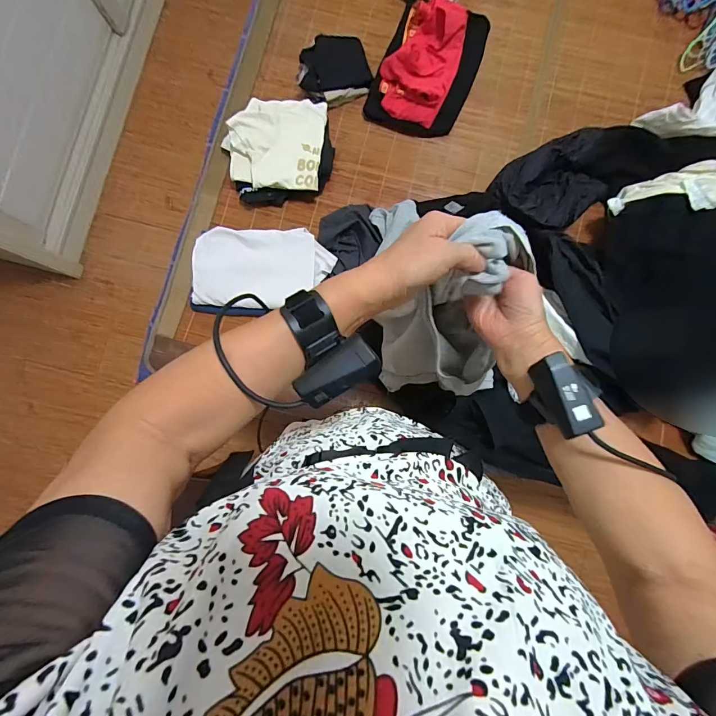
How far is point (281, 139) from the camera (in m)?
0.860
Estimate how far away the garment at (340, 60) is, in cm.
93.1
